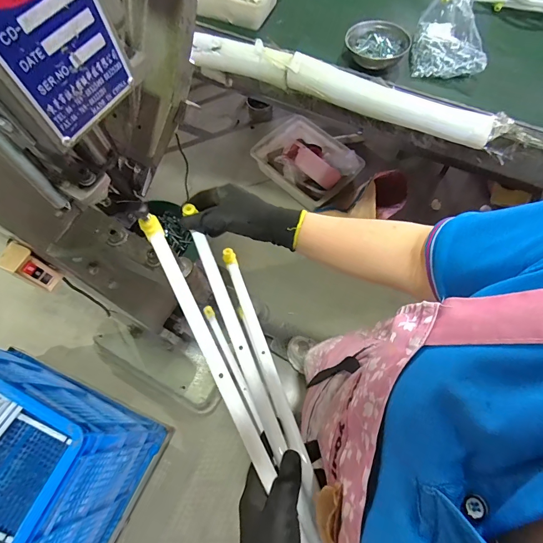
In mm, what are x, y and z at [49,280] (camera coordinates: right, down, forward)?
(-430, 16, 705)

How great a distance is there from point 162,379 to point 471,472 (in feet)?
4.229

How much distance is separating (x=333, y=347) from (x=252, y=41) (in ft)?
2.592

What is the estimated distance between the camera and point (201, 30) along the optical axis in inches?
34.78

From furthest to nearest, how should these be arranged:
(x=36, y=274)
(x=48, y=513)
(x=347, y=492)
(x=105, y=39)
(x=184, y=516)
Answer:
(x=184, y=516)
(x=48, y=513)
(x=36, y=274)
(x=347, y=492)
(x=105, y=39)

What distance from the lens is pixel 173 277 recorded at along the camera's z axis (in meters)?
0.408

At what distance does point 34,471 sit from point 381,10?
6.027 ft

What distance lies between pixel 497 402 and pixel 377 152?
74.47 inches

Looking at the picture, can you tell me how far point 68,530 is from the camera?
2.798 feet

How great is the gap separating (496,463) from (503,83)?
3.310 ft

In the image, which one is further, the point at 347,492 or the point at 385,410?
the point at 347,492

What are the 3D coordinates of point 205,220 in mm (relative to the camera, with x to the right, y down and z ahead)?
(-81, -65, 444)

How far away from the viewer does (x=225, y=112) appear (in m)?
1.993

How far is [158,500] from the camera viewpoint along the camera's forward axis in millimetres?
1250

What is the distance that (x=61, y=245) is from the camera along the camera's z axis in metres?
0.614

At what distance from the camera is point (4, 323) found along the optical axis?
5.167 feet

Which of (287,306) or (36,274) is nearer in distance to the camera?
(36,274)

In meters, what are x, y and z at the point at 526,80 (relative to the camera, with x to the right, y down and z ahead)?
(0.658, -0.493, 0.838)

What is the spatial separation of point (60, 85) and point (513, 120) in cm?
87.6

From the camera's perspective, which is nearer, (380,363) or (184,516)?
(380,363)

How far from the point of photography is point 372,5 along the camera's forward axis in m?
0.992

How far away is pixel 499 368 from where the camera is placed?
7.37 inches

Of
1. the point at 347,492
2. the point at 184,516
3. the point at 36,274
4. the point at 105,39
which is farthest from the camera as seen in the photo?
the point at 184,516
